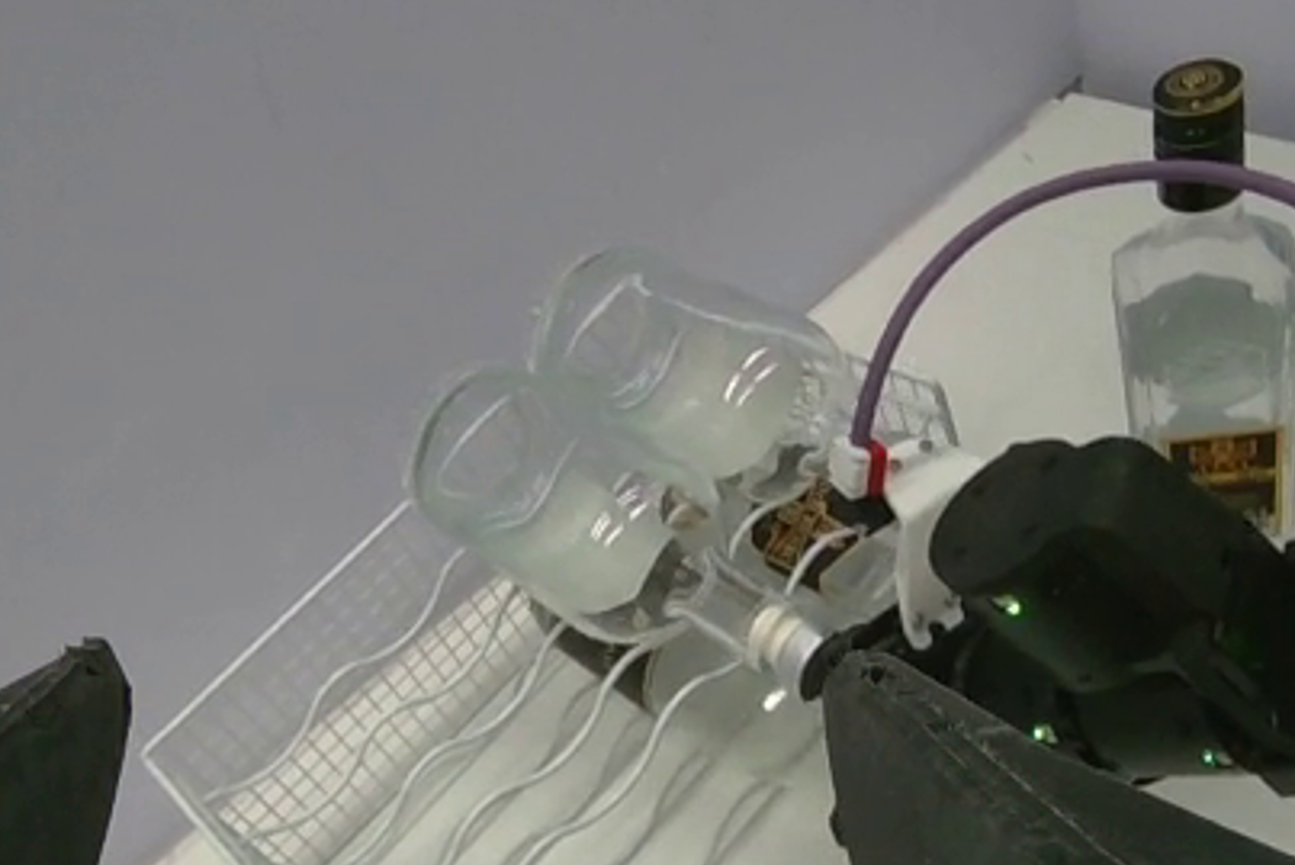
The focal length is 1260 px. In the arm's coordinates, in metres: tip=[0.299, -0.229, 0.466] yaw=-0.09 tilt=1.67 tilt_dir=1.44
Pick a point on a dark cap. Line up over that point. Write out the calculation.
Dark cap: pixel (1200, 98)
Where the gripper would land: below the picture
Gap right in the picture ≈ 0.192 m
Gap up in the picture ≈ 0.317 m
Picture right, in the arm's axes = (cos(yaw), sin(yaw)) = (cos(-0.09), sin(-0.09)) = (0.996, -0.090)
Picture up, in the arm's axes = (-sin(yaw), cos(yaw)) = (0.090, 0.996)
Move = gap right * picture right + gap up * picture up = 0.192 * (0.996, -0.090) + 0.317 * (0.090, 0.996) = (0.220, 0.298) m
Goal = tip + move = (0.299, -0.229) + (0.220, 0.298) = (0.519, 0.069) m
Distance to move = sqrt(0.220^2 + 0.298^2) = 0.370 m
Lined up before the move (within 0.02 m)? 0.370 >= 0.02, so no
